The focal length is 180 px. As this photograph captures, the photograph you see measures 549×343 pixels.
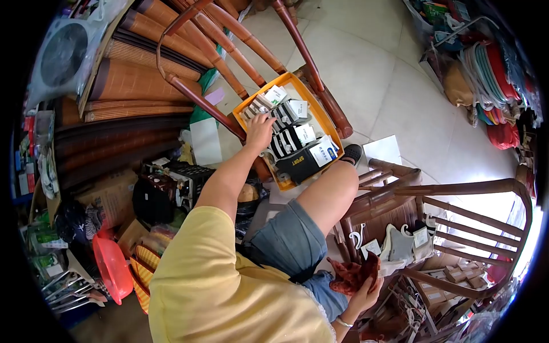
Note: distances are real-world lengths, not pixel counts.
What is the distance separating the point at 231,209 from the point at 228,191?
0.038 metres

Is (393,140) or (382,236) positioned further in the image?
(393,140)

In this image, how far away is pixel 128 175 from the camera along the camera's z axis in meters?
0.676

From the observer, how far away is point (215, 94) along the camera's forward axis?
3.261ft

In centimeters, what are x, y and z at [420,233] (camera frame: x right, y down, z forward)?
(47.2, 22.5, 41.2)

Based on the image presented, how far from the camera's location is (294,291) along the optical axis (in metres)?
0.247

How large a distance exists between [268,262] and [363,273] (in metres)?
0.259

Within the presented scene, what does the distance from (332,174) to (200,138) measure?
0.876 meters

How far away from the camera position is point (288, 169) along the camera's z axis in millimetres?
565

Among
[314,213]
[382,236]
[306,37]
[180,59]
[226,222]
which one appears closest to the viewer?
[226,222]

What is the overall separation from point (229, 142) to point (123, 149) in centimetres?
65.2

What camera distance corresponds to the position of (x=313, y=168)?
55.8 centimetres

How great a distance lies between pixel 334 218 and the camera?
1.472 ft

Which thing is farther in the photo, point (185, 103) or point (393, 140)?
point (185, 103)

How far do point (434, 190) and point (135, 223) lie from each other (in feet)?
3.900

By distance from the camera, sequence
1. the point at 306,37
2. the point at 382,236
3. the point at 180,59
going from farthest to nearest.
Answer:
the point at 306,37 > the point at 180,59 > the point at 382,236

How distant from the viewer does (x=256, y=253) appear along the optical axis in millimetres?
444

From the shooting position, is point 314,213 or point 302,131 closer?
point 314,213

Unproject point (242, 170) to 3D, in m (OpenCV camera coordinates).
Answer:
(-0.086, 0.011, 0.415)

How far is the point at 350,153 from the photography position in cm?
87.5

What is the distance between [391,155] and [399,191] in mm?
504

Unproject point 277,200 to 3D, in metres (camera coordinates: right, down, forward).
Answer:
(-0.006, 0.204, 1.028)

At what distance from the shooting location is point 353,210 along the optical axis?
0.500 meters
